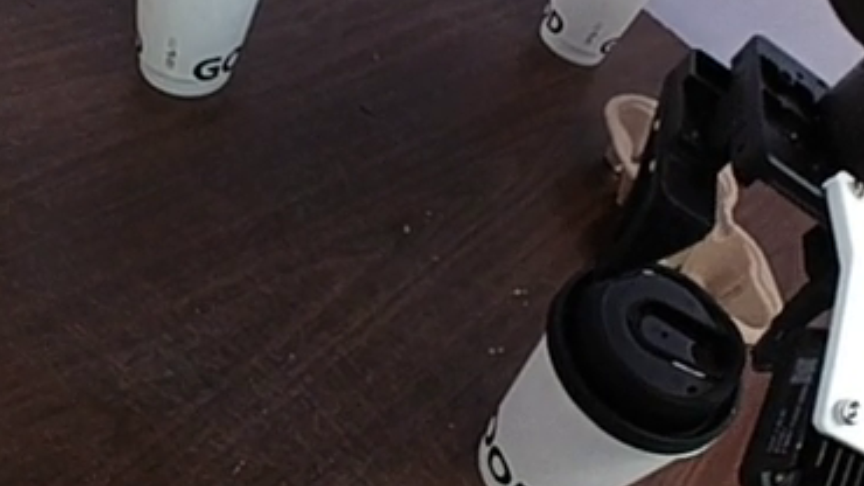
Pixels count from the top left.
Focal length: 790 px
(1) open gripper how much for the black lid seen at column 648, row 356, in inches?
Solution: 3.4 inches.
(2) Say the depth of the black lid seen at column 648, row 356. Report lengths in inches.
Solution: 11.4 inches.
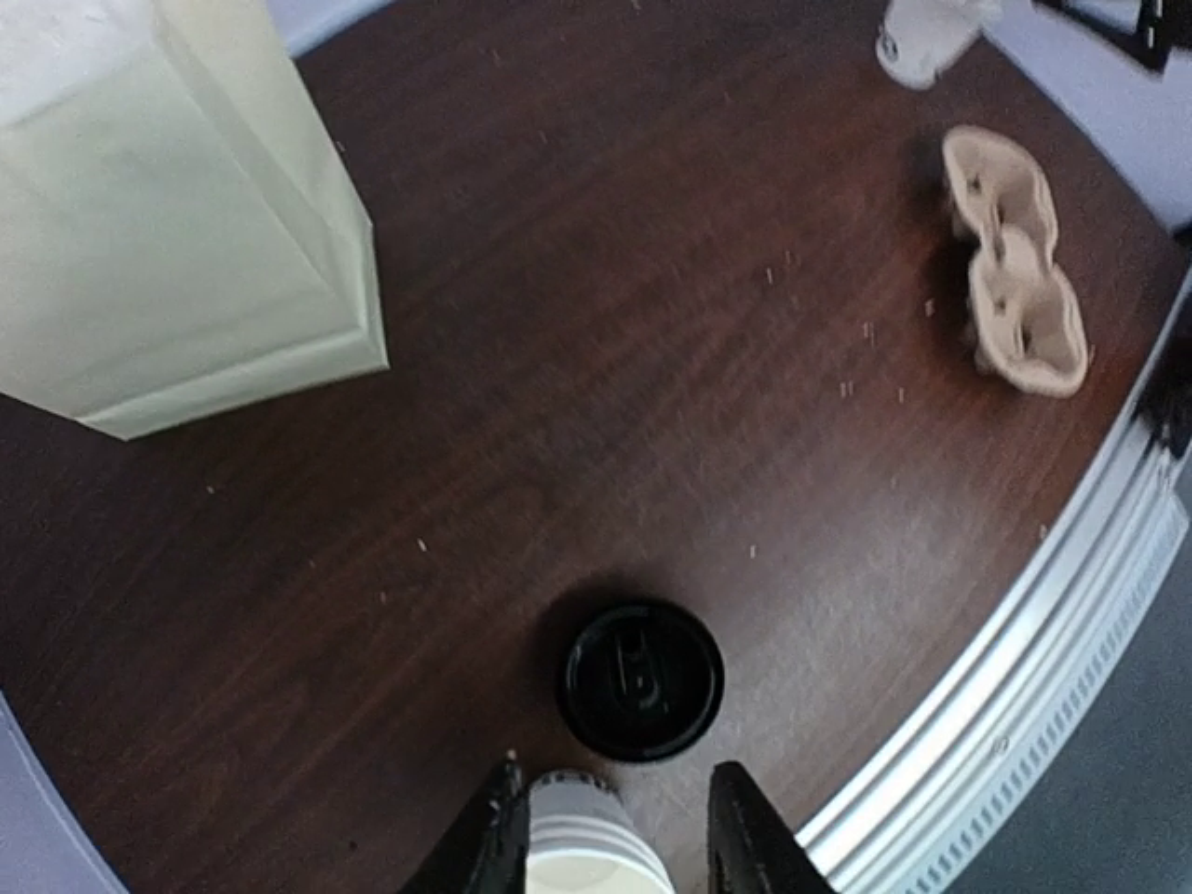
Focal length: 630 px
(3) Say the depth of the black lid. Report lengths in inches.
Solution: 13.0 inches.
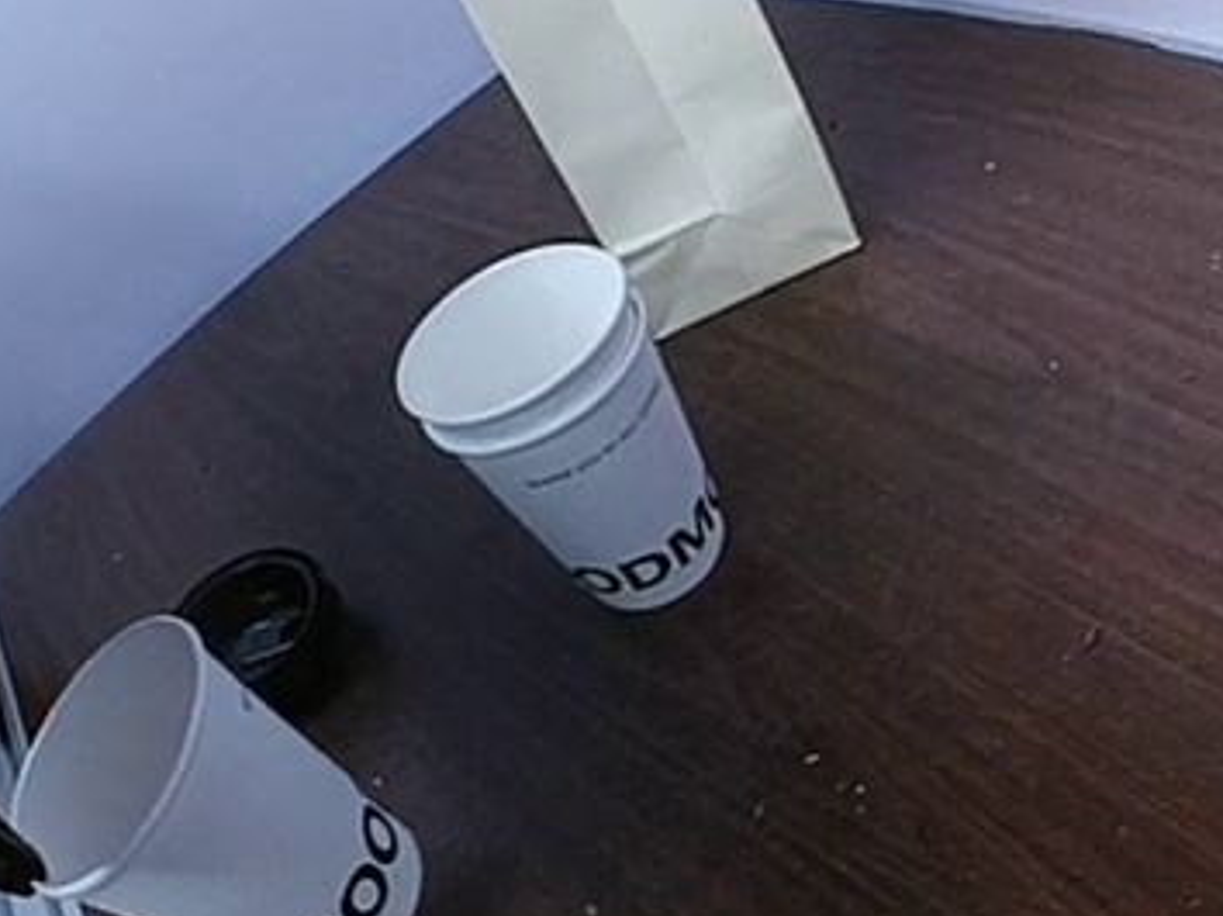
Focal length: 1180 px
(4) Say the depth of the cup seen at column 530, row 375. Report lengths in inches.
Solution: 14.9 inches.
